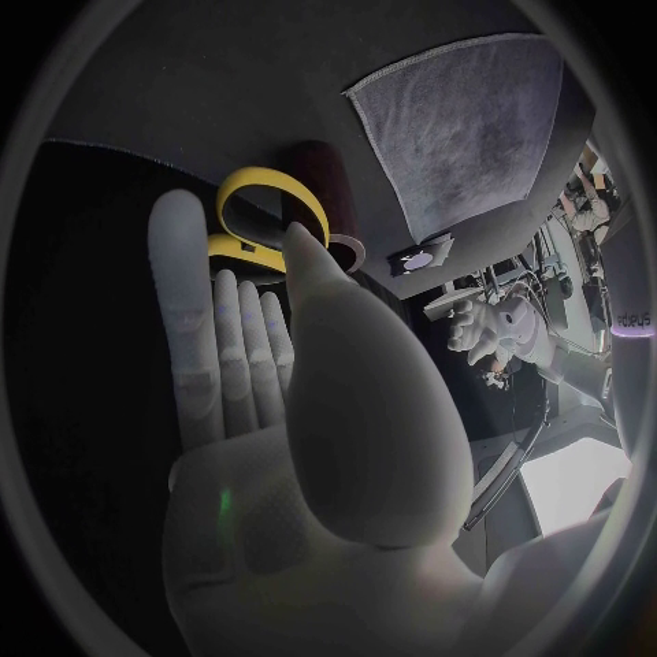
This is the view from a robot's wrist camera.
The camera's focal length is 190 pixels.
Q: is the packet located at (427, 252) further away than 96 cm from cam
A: No.
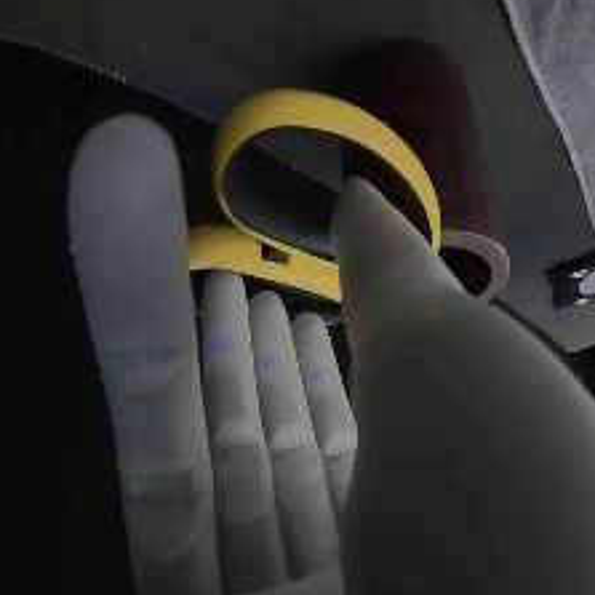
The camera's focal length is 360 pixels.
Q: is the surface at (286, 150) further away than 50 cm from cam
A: No.
